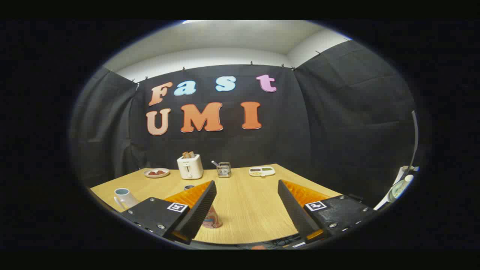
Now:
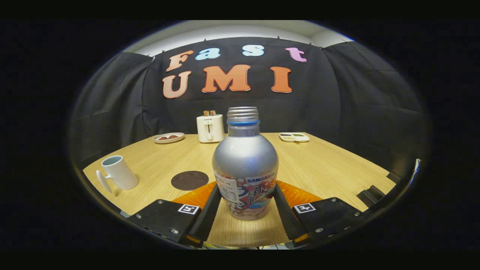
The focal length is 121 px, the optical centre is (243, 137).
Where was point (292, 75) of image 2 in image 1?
[261, 109]
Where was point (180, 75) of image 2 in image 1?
[161, 111]
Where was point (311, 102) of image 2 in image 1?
[282, 134]
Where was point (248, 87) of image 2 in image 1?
[221, 127]
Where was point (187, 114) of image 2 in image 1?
[169, 151]
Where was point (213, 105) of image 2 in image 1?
[192, 144]
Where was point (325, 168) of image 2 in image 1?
[279, 203]
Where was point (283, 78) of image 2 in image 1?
[252, 114]
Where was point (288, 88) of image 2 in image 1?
[258, 123]
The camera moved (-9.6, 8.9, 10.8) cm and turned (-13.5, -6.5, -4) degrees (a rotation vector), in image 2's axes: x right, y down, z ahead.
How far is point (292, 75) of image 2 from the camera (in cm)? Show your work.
Same point in image 1: (261, 109)
Lens distortion: too large to triangulate
Estimated depth ≈ 80.5 cm
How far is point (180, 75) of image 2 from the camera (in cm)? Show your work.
Same point in image 1: (161, 111)
Lens distortion: too large to triangulate
Estimated depth ≈ 83.5 cm
